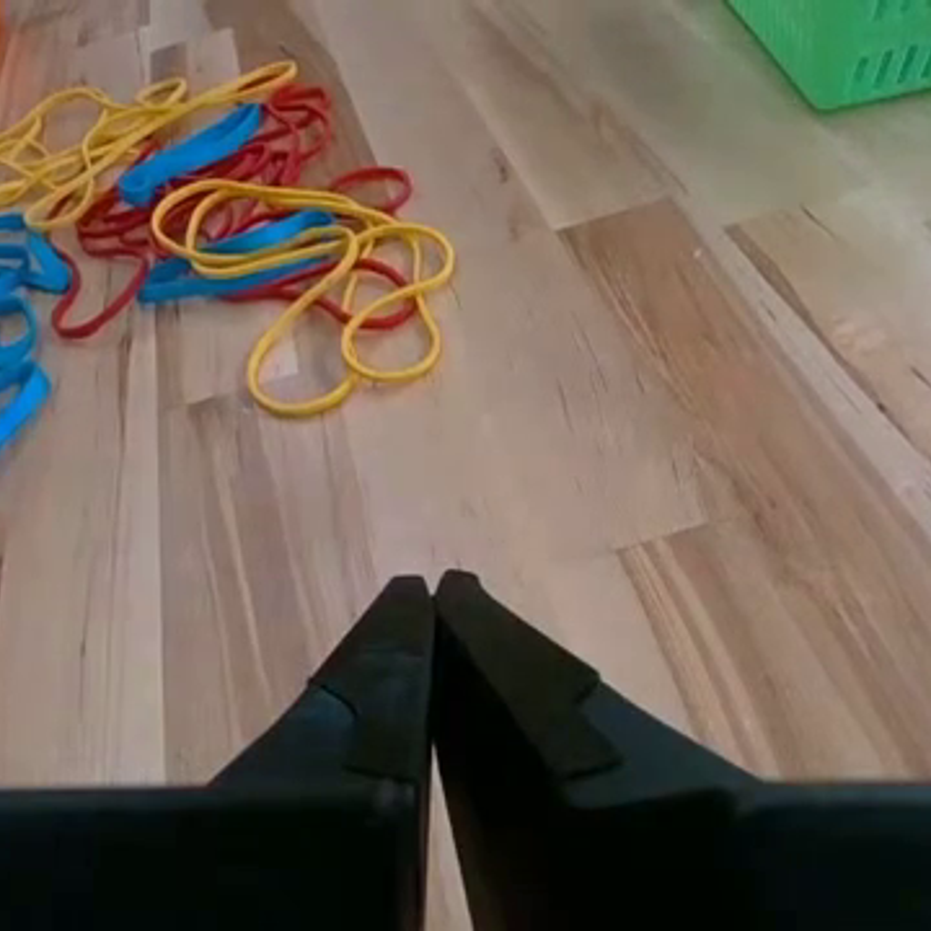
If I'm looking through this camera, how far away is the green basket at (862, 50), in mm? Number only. 252
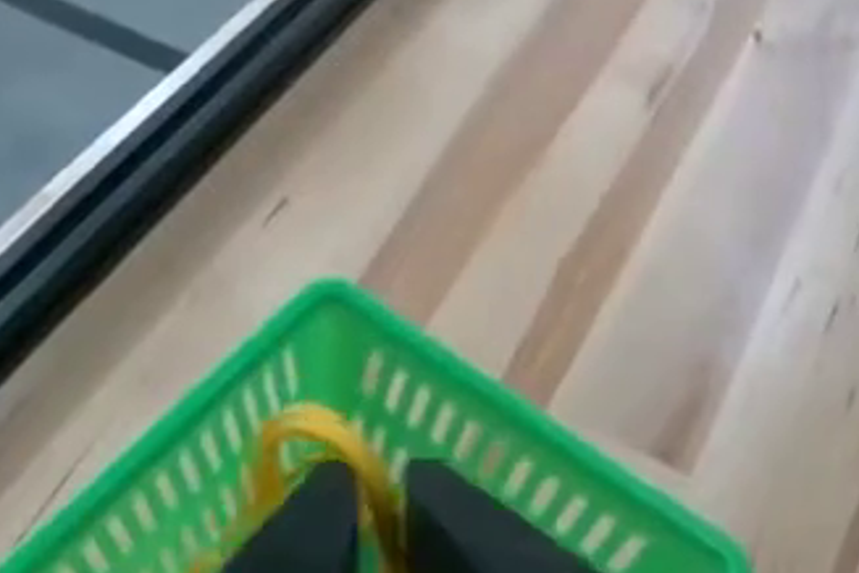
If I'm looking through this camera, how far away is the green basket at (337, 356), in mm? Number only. 210
